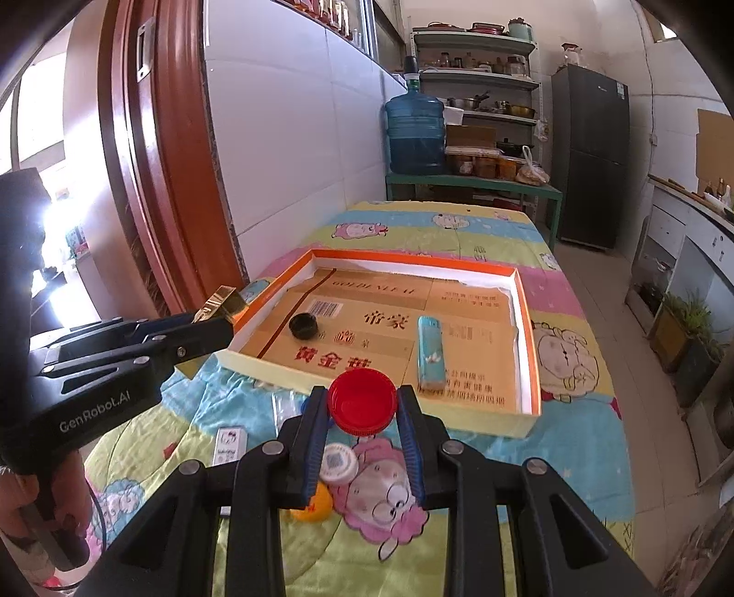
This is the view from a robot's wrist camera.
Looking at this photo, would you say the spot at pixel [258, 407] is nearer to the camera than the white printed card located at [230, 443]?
No
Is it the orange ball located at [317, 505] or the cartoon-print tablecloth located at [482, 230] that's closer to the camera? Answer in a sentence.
It's the orange ball.
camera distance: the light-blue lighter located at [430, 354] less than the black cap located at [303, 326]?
Yes
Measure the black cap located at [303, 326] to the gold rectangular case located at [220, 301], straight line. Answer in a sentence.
I get 14.2 cm.
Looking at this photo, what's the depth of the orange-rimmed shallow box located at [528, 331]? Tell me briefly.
23.7 cm.
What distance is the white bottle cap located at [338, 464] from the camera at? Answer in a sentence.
It's about 17.5 cm away.
